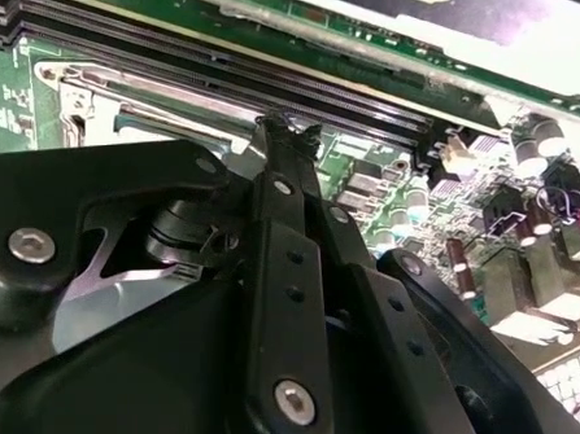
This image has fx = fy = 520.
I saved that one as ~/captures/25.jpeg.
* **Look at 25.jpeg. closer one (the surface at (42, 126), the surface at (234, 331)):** The surface at (234, 331).
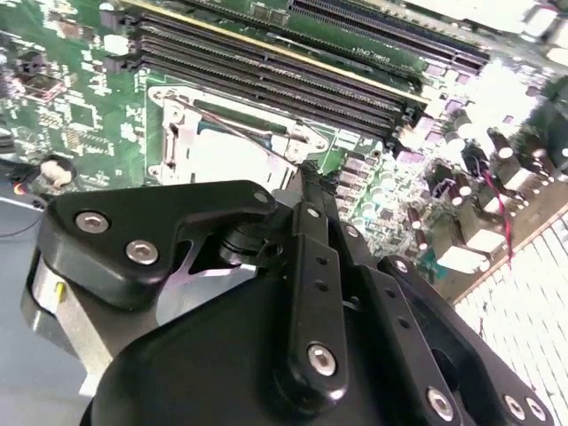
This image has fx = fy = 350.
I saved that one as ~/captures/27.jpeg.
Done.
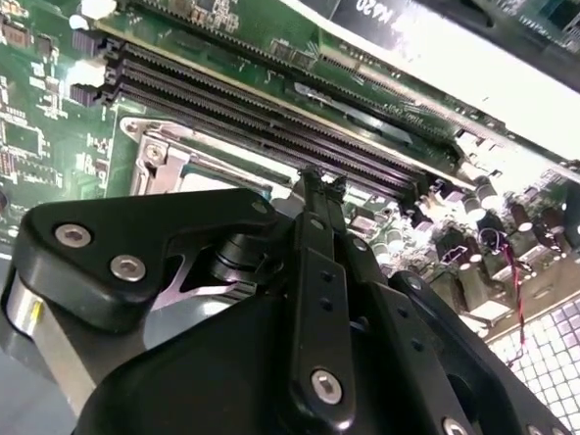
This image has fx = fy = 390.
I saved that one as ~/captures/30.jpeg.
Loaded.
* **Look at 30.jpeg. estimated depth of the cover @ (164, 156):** 7 inches.
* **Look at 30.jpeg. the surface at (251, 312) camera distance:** 3 inches.
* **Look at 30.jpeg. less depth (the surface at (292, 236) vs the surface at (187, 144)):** The surface at (292, 236).
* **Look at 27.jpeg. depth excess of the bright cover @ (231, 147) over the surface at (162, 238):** 5 inches.
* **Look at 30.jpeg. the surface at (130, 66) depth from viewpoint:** 6 inches.
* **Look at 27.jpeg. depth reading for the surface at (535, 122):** 7 inches.
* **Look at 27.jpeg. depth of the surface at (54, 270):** 3 inches.
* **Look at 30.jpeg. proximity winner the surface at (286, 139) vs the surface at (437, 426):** The surface at (437, 426).
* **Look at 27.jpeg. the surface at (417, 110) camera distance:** 6 inches.
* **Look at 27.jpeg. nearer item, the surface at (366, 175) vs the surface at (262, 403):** The surface at (262, 403).
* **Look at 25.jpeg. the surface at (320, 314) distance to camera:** 3 inches.
